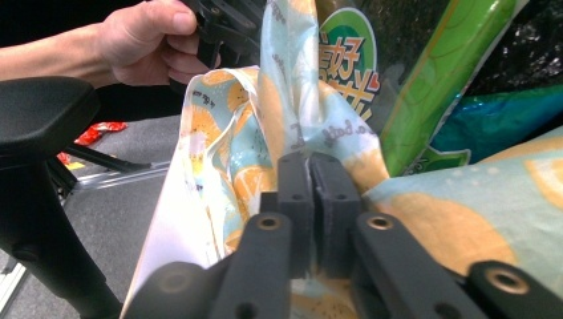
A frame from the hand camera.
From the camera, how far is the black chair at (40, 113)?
Approximately 184 millimetres.
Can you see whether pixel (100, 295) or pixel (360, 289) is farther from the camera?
Pixel (100, 295).
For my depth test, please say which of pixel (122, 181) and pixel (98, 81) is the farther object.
Pixel (122, 181) is further.
